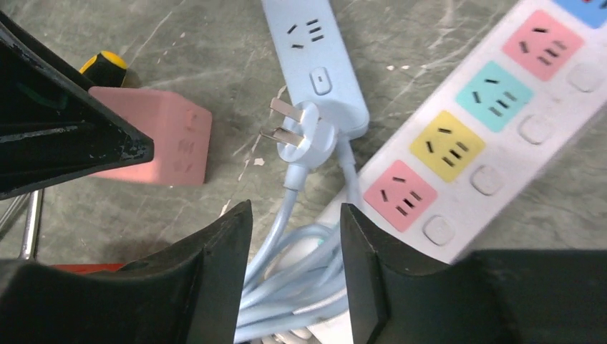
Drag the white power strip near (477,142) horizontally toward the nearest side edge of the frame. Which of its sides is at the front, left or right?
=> right
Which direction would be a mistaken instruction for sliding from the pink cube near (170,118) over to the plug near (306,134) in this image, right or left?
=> left
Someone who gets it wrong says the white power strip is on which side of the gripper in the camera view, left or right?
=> left
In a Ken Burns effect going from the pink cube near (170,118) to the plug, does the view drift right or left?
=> right
